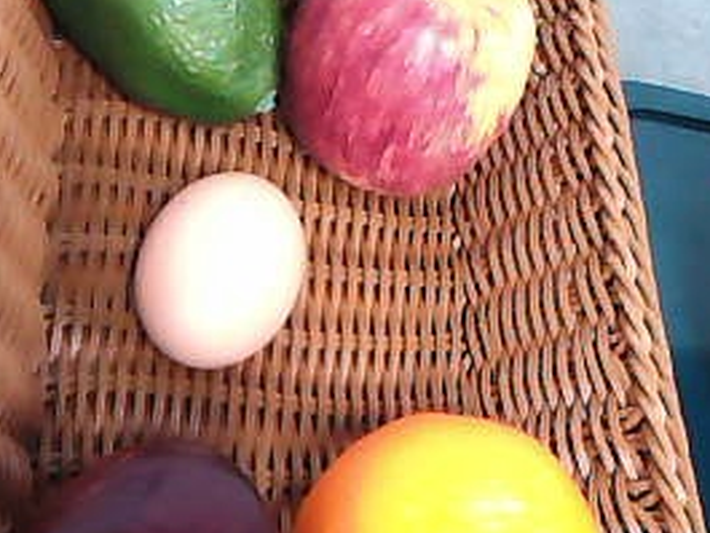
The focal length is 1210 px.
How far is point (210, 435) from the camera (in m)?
0.335
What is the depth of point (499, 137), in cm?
39.1
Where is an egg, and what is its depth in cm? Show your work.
Pixel: (221, 269)
Opposite edges: (152, 339), (290, 201)
Apparent span = √((290 - 152)² + (339 - 201)²) = 195 px
True span ≈ 5.3 cm
Distance from the camera = focal length · true span / apparent span = 1210 · 5.3 / 195 = 32.9 cm
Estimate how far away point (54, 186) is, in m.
0.343
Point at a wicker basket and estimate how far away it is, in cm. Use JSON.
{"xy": [499, 295], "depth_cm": 37.3}
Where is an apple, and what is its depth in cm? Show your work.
Pixel: (411, 36)
Opposite edges: (297, 8), (508, 114)
Apparent span = √((508 - 297)² + (114 - 8)²) = 236 px
True span ≈ 6.7 cm
Distance from the camera = focal length · true span / apparent span = 1210 · 6.7 / 236 = 34.4 cm
